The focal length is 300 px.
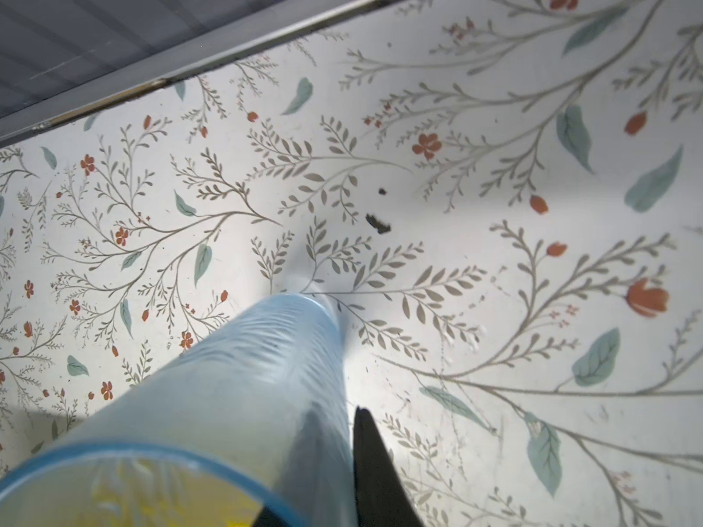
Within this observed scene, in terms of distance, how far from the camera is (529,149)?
6.20 inches

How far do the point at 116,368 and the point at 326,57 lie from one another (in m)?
0.295

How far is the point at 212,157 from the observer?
217mm

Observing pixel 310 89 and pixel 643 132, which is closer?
pixel 643 132

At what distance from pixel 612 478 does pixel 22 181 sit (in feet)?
1.703

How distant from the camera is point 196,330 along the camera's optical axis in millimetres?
228

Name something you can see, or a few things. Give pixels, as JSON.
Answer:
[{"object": "translucent blue tumbler", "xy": [230, 387]}]

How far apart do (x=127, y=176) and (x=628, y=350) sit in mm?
357

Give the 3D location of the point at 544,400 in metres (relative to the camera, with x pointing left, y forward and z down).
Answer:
(-0.100, 0.160, 0.067)

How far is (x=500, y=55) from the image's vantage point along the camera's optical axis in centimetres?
15.9

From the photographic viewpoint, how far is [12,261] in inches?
11.74

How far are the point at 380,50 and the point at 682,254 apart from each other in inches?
7.15

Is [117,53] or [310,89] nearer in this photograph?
[310,89]

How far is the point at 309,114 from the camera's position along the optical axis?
0.193m

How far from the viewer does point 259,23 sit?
0.707 ft

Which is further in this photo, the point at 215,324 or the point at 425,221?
the point at 215,324

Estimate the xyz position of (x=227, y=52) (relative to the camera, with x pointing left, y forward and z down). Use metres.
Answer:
(0.094, 0.217, -0.150)

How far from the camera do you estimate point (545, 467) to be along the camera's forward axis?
161 mm
